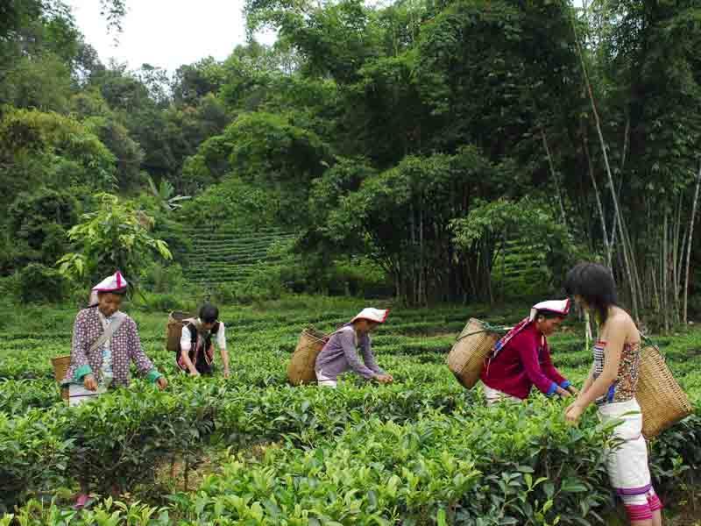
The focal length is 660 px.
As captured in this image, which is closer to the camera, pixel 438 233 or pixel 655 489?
pixel 655 489

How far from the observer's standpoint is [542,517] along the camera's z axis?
2758 mm

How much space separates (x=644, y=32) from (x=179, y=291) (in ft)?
45.8

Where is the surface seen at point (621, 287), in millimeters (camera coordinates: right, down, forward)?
(4818, 444, 11812)

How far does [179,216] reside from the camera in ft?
91.5

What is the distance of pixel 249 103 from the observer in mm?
25812

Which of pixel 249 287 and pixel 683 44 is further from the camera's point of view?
pixel 249 287

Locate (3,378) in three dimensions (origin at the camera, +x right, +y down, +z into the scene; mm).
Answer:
(-3382, 1124, 6488)

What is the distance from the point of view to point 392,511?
96.9 inches

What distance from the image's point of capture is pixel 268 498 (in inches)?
97.0

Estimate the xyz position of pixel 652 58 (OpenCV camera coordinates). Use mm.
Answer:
(4682, -3173, 10312)

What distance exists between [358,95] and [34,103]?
11.0m

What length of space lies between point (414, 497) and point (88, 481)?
2.22 m

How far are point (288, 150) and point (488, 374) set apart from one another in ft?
37.8

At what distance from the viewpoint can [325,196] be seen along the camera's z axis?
13.9 m

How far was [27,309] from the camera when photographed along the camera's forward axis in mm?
15586

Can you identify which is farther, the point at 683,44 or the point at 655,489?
the point at 683,44

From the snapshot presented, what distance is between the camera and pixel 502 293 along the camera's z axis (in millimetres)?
16453

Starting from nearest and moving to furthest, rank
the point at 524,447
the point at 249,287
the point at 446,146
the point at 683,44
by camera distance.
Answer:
1. the point at 524,447
2. the point at 683,44
3. the point at 446,146
4. the point at 249,287

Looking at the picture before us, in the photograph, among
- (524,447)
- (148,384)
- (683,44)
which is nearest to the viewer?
(524,447)

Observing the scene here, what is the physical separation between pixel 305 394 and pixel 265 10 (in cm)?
1187

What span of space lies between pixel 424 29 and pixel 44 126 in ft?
30.5

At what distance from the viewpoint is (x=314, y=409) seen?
4.11m
